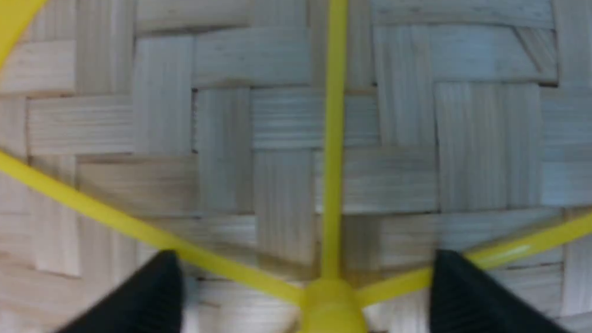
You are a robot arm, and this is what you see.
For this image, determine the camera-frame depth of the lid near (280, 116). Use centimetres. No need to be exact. 12 centimeters
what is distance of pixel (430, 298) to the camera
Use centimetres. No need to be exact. 12 centimeters
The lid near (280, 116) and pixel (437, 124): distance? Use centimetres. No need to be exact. 4 centimeters
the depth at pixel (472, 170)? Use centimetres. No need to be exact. 12 centimeters
